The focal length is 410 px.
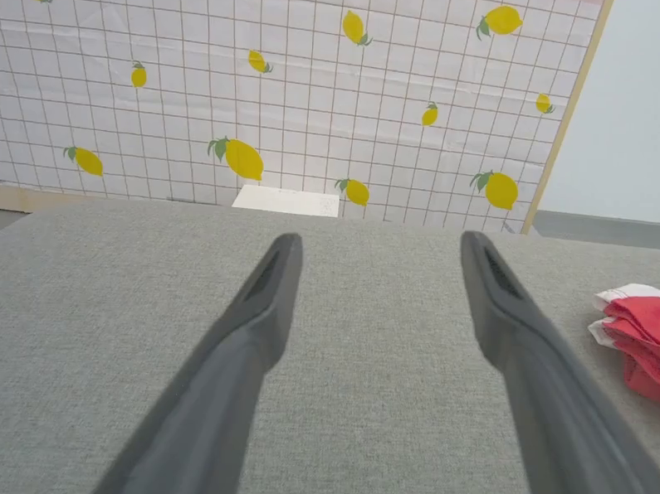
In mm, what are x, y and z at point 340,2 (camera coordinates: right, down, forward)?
(18, -455, 718)

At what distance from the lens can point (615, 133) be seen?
982 millimetres

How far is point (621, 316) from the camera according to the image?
0.269 metres

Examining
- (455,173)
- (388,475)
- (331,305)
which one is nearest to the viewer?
(388,475)

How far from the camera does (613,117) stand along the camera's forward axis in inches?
37.81

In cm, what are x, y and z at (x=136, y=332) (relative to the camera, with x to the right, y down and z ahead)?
(-12.4, 5.5, 27.5)

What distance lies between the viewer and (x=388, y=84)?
0.795 metres

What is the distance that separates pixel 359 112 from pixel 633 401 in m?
0.710

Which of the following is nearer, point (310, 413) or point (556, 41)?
point (310, 413)

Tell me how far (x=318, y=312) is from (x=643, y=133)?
113.0cm

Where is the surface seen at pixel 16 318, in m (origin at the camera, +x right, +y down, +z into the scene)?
(-0.208, 0.047, 0.284)

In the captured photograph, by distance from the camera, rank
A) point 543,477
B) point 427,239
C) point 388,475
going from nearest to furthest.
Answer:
point 543,477 → point 388,475 → point 427,239

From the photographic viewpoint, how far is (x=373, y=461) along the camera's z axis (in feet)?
0.697

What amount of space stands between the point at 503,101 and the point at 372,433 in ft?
2.554

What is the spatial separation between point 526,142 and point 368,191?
366mm

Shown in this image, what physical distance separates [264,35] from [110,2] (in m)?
0.283

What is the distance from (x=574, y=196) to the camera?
1.091 meters

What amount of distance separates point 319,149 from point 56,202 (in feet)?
2.064

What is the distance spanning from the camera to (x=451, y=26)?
72.9cm

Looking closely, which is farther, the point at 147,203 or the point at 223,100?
the point at 223,100

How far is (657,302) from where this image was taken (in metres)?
0.268

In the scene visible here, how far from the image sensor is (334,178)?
0.919m
